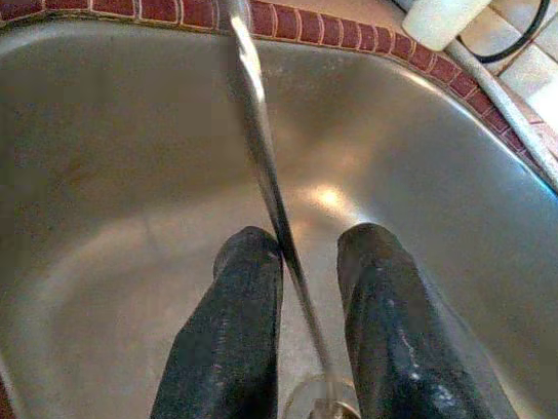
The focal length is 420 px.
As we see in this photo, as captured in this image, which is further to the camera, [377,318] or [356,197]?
[356,197]

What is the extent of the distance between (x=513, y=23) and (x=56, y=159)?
0.350 metres

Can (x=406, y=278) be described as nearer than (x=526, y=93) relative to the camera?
Yes

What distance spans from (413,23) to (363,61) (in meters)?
0.059

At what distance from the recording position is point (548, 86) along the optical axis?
335 mm

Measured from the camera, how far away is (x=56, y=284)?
0.743ft

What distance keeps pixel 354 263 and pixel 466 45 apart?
340mm

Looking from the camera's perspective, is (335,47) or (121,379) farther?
(335,47)

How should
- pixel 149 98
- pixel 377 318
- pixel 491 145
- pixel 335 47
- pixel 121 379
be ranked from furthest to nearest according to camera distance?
1. pixel 491 145
2. pixel 335 47
3. pixel 121 379
4. pixel 149 98
5. pixel 377 318

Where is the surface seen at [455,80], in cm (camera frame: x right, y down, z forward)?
(13.0, -9.5, 30.3)

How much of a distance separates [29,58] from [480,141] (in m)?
0.274

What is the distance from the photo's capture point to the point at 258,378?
6.1 centimetres

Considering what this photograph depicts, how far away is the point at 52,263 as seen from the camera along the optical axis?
22.4 cm

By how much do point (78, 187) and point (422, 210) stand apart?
246 millimetres

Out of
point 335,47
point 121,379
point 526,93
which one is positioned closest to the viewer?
point 121,379

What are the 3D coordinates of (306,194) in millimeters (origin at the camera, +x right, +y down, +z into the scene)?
(22, -12, 344)

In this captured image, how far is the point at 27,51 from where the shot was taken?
0.443 feet

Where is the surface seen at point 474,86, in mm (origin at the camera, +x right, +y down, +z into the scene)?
(144, -90, 304)

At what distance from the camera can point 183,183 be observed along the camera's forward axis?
26.2cm

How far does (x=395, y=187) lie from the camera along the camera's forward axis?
0.335 m

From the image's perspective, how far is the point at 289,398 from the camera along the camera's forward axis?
24.8cm

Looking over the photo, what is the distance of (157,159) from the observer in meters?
0.231

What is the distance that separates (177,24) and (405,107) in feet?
0.609
